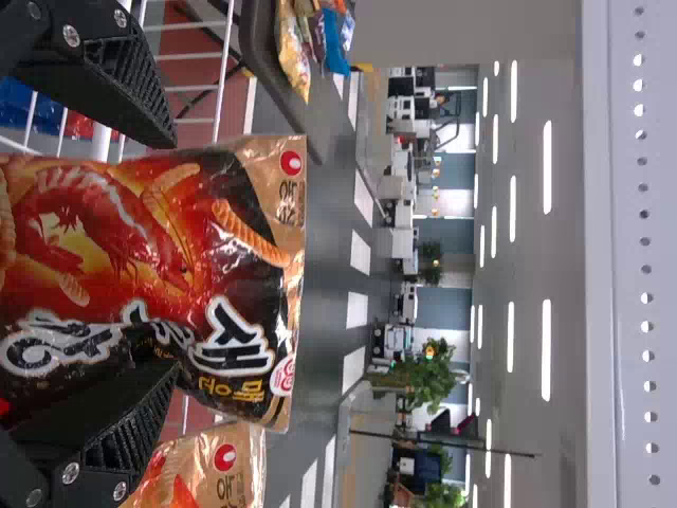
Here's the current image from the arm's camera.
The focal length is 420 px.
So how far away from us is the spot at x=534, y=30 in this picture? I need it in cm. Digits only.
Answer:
192.1
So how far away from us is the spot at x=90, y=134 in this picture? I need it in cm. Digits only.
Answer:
31.7
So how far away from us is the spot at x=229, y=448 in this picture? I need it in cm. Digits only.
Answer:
24.2
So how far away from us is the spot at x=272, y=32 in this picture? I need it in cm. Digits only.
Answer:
102.4
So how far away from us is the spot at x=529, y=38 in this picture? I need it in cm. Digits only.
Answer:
196.5
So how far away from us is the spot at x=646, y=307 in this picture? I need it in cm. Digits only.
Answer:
22.8
